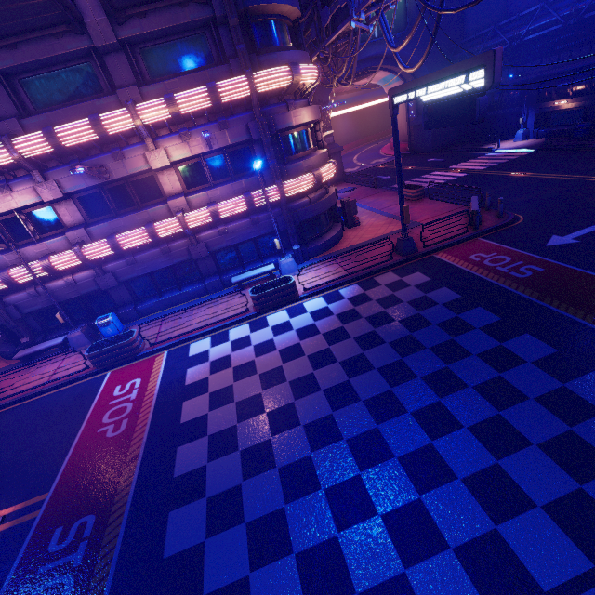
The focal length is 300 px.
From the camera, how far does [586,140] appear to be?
23484 millimetres

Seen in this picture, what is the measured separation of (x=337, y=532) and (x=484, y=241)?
47.0ft

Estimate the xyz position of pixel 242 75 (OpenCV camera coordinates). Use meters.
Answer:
(-2.42, -9.69, 13.01)

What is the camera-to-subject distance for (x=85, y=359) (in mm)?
13391

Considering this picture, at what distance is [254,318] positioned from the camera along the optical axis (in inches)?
553

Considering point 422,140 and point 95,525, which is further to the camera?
point 422,140

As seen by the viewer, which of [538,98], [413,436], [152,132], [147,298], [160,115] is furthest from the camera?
[538,98]

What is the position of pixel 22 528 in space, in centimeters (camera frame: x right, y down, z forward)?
(-717, 603, 777)

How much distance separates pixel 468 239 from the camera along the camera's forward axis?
1526cm

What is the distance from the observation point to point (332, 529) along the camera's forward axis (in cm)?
598

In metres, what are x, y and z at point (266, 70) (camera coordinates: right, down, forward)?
(-1.38, -10.05, 13.16)

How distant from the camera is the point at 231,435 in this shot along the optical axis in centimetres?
859

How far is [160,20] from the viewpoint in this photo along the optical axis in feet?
39.8

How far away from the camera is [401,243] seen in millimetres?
15086

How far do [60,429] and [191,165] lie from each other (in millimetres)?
12703

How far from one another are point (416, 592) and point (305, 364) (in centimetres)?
624

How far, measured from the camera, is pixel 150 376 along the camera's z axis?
480 inches

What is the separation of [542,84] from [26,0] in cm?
3874

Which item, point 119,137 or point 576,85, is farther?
point 576,85

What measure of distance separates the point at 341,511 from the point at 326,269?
38.4 ft

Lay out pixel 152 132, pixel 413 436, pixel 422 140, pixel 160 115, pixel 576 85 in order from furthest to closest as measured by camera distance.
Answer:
pixel 422 140 → pixel 576 85 → pixel 152 132 → pixel 160 115 → pixel 413 436

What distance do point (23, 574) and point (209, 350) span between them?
761 cm
